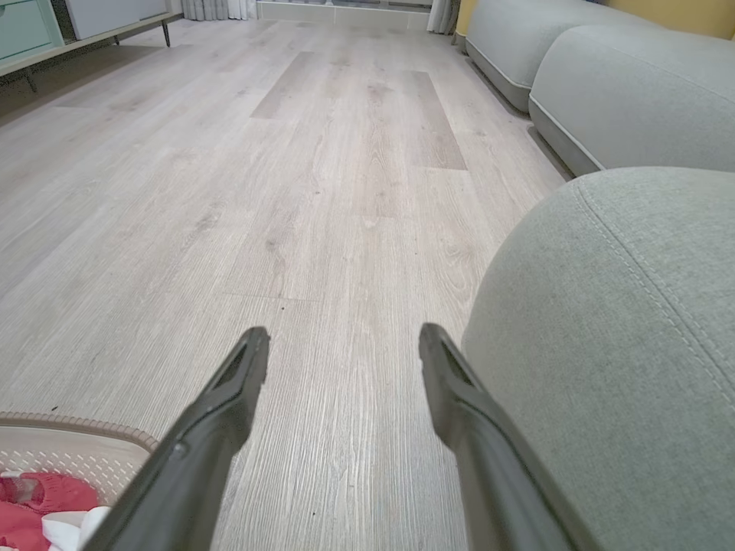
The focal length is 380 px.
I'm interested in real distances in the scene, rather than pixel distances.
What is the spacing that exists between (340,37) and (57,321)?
2.896 meters

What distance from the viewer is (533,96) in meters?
1.409

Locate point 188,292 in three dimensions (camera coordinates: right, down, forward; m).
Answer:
(-0.323, 0.032, 0.671)

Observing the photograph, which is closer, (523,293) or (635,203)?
(635,203)

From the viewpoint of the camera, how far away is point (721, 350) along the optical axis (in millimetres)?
192

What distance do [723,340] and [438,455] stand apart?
0.369m

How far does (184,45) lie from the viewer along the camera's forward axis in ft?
7.422

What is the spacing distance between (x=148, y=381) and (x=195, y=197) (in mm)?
539

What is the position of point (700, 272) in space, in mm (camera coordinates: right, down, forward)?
(190, -2, 227)

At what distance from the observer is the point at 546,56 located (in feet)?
4.439

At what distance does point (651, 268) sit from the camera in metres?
0.243

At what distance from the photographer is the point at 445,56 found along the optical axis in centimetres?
250.5

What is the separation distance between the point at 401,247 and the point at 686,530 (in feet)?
2.276

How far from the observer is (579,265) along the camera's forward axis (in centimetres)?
28.3

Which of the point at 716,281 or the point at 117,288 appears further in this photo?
the point at 117,288

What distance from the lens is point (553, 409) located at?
26.8 cm

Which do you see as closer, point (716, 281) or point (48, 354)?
point (716, 281)
